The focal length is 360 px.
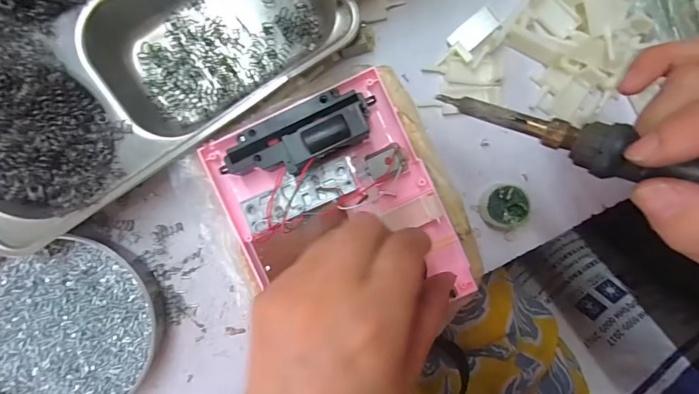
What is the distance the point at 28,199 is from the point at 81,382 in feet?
0.446

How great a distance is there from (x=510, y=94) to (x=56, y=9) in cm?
31.5

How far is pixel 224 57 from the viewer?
0.266 metres

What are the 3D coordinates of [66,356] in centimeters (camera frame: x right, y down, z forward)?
(-20.6, 11.6, 25.9)

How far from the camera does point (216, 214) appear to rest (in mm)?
243

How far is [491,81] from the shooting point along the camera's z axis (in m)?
0.270

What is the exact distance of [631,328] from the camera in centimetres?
64.6

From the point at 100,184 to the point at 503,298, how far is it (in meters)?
0.354

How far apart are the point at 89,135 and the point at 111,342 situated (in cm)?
15.1

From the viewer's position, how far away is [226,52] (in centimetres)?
26.6

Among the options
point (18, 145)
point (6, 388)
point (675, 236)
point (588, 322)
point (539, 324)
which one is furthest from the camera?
point (588, 322)

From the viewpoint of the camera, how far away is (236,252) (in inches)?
9.42

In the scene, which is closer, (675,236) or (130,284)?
(675,236)

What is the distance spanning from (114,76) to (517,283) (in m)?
0.852

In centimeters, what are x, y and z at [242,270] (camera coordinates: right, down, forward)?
(-7.2, 4.9, 23.8)

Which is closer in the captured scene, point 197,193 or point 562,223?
point 197,193

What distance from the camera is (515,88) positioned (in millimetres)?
276

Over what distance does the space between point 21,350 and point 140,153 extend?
0.567 ft

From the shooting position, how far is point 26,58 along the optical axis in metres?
0.217

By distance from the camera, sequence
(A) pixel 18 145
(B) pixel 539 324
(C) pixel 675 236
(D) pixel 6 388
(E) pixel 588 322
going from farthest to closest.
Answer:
1. (E) pixel 588 322
2. (B) pixel 539 324
3. (D) pixel 6 388
4. (A) pixel 18 145
5. (C) pixel 675 236

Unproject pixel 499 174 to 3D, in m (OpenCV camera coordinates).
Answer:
(0.116, -0.017, 0.276)

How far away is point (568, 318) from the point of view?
70.7 centimetres

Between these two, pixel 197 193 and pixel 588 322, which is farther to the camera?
pixel 588 322
